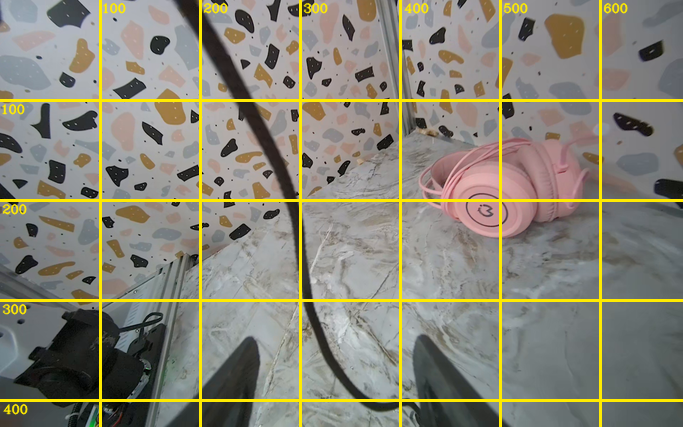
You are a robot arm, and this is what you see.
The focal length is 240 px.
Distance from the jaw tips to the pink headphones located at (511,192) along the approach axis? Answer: 20.7 cm
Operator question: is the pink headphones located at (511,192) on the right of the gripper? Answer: Yes
